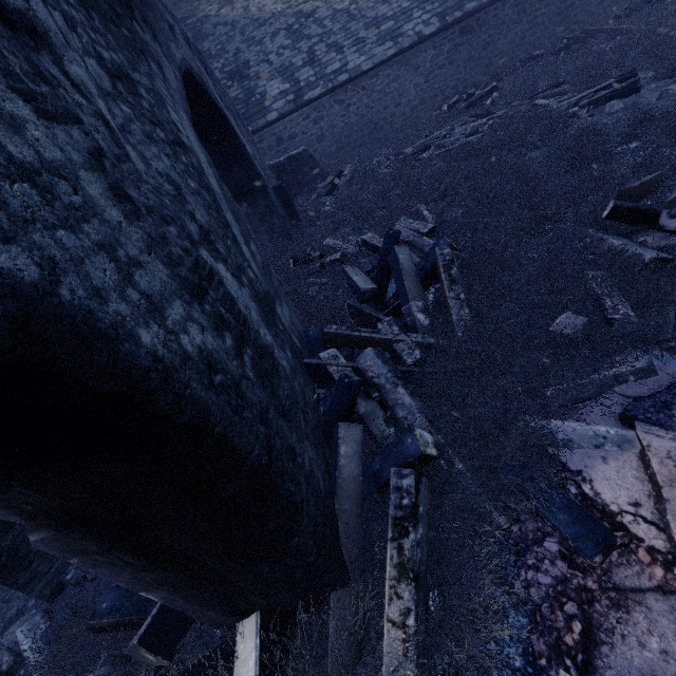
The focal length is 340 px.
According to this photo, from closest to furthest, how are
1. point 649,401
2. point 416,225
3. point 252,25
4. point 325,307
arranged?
point 649,401, point 325,307, point 416,225, point 252,25

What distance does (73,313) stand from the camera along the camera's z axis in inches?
35.3

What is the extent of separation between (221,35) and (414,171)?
12416mm

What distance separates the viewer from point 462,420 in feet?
8.16

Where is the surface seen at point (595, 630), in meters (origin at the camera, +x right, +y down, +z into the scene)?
(1.25, 1.42, 1.64)

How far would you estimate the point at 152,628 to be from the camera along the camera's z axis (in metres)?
1.90

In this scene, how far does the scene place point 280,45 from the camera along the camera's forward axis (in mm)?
13609

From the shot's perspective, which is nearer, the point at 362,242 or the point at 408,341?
the point at 408,341

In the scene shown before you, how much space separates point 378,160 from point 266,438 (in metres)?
11.7

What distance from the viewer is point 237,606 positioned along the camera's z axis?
1817 mm

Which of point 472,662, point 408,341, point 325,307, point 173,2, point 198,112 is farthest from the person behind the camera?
point 173,2

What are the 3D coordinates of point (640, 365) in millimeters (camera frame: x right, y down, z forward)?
(2123, 196, 2371)

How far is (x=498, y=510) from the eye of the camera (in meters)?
2.09

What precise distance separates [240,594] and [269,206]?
7650mm

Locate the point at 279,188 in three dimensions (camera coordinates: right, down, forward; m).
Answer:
(-1.46, -3.72, 8.41)

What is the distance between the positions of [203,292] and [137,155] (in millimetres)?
984

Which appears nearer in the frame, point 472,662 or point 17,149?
point 17,149

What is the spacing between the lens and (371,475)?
240 centimetres

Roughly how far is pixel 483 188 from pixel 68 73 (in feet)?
19.1

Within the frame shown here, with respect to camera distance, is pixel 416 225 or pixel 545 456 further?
pixel 416 225

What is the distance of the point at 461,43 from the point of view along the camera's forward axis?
13273 millimetres

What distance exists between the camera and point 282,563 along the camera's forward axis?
67.5 inches

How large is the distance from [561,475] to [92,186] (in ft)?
9.57
